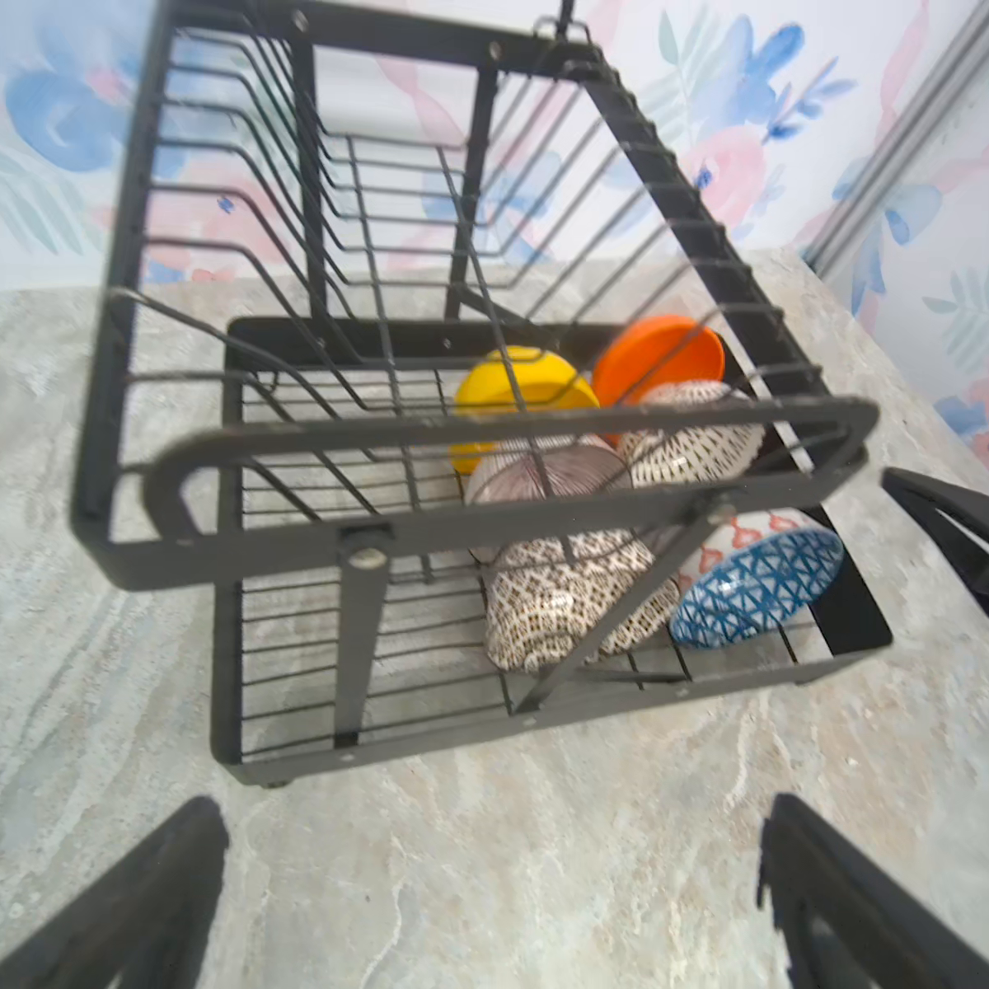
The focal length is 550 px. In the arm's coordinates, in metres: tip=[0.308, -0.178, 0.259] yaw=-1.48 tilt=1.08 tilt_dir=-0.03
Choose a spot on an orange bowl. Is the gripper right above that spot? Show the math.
Orange bowl: at (707, 365)
Where the gripper would land: (390, 887)
Gap right in the image ≈ 0.223 m
Gap up in the image ≈ 0.337 m
Image right, in the arm's axes = (cos(yaw), sin(yaw)) = (cos(-1.48), sin(-1.48)) = (0.091, -0.996)
Image up, in the arm's axes = (-sin(yaw), cos(yaw)) = (0.996, 0.091)
Move = gap right * image right + gap up * image up = 0.223 * (0.091, -0.996) + 0.337 * (0.996, 0.091) = (0.356, -0.191) m
New position = tip + move = (0.308, -0.178) + (0.356, -0.191) = (0.664, -0.369) m
Distance to move = sqrt(0.356^2 + (-0.191)^2) = 0.404 m
Lined up (within 0.02 m)? 0.404 >= 0.02, so no
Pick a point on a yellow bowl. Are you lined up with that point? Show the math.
Yellow bowl: at (553, 386)
Where the gripper would land: (390, 887)
Gap right in the image ≈ 0.076 m
Gap up in the image ≈ 0.257 m
Image right, in the arm's axes = (cos(yaw), sin(yaw)) = (cos(-1.48), sin(-1.48)) = (0.091, -0.996)
Image up, in the arm's axes = (-sin(yaw), cos(yaw)) = (0.996, 0.091)
Move = gap right * image right + gap up * image up = 0.076 * (0.091, -0.996) + 0.257 * (0.996, 0.091) = (0.263, -0.052) m
New position = tip + move = (0.308, -0.178) + (0.263, -0.052) = (0.571, -0.230) m
Distance to move = sqrt(0.263^2 + (-0.052)^2) = 0.268 m
Lined up (within 0.02 m)? 0.268 >= 0.02, so no
